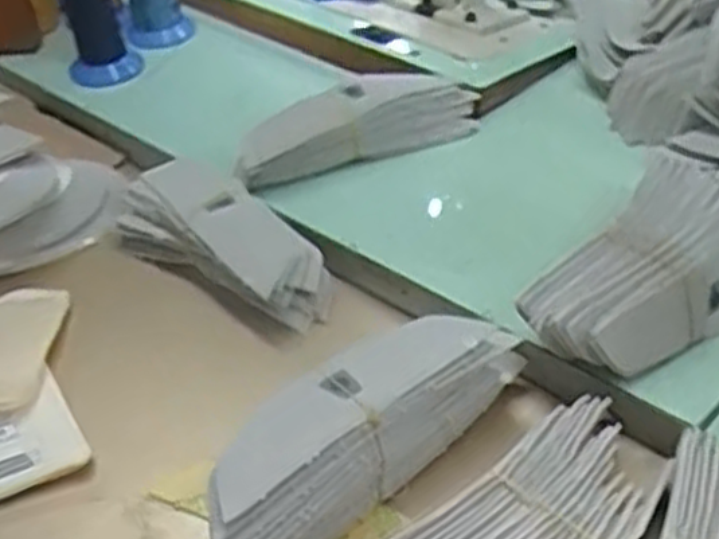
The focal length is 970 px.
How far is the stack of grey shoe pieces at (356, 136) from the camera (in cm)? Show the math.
Edges: (237, 159), (476, 98)
Physical size ~ 20.3 cm
Size in the image = sqrt((476 - 237)**2 + (159 - 98)**2) = 247 px
Depth = focal length * physical size / size in the image = 970 * 20.3 / 247 = 79.7 cm
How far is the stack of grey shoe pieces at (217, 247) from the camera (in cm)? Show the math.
Edges: (126, 191), (331, 291)
Physical size ~ 17.2 cm
Size in the image = sqrt((331 - 126)**2 + (291 - 191)**2) = 228 px
Depth = focal length * physical size / size in the image = 970 * 17.2 / 228 = 73.2 cm
